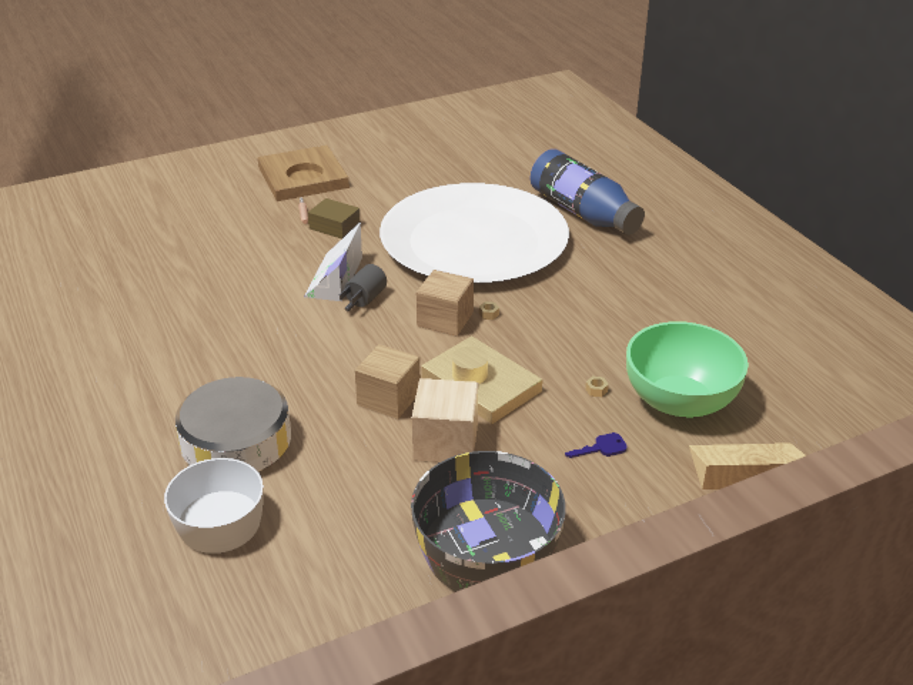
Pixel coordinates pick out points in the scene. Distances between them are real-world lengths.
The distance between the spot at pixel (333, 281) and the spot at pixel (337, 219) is 11.3cm.
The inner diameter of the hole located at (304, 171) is 4.0cm.
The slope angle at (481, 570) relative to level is 85°.
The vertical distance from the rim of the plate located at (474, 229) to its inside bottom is 1.2cm.
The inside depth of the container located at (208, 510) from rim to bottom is 2.8cm.
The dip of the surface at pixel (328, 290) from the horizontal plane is 90°.
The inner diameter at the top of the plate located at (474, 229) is 18.3cm.
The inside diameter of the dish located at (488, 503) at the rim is 10.1cm.
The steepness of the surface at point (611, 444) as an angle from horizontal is 2°.
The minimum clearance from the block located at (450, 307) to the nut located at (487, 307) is 0.5cm.
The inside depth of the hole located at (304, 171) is 0.9cm.
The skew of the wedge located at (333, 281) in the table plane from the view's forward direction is 11°.
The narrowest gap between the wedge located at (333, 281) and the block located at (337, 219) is 2.9cm.
